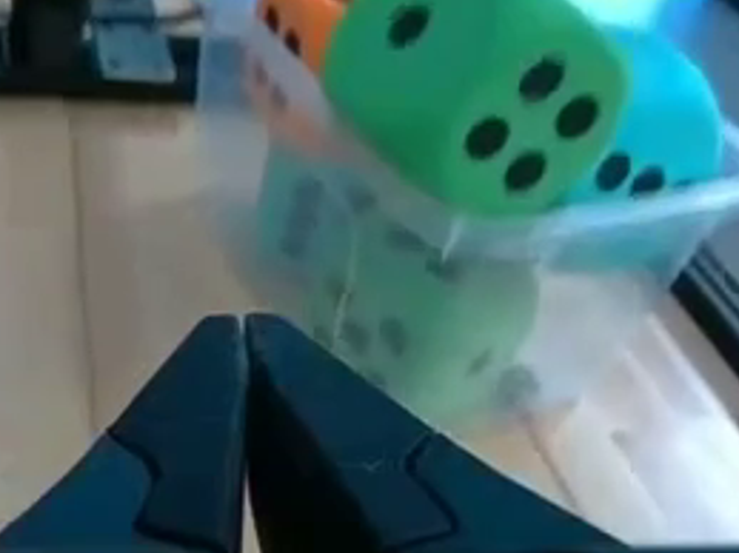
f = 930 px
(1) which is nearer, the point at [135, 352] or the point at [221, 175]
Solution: the point at [135, 352]
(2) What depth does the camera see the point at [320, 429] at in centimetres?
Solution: 7.9 cm
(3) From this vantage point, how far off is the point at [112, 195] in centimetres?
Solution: 53.6 cm
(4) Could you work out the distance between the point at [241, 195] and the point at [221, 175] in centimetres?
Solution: 3.3 cm
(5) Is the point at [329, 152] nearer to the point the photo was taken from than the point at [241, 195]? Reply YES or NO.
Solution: YES
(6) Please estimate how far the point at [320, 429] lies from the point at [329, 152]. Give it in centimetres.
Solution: 28.6 cm
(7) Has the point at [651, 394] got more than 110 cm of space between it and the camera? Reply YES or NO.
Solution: NO
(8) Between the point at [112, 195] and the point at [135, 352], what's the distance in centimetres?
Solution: 12.9 cm
